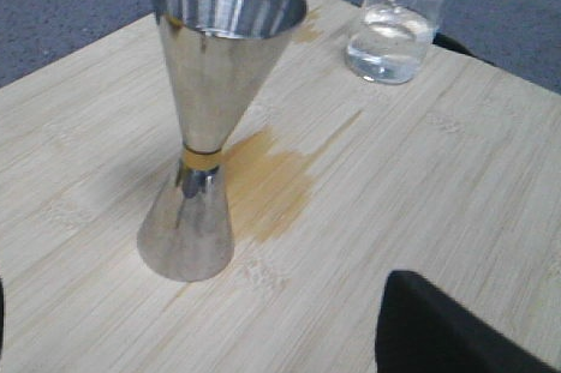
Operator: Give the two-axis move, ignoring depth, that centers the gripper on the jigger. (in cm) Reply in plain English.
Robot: The planar move that aligns the end effector with the jigger is 0.5 cm to the right and 1.3 cm up.
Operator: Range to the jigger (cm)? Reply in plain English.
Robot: Seen from the camera, the jigger lies at a depth of 18.8 cm.
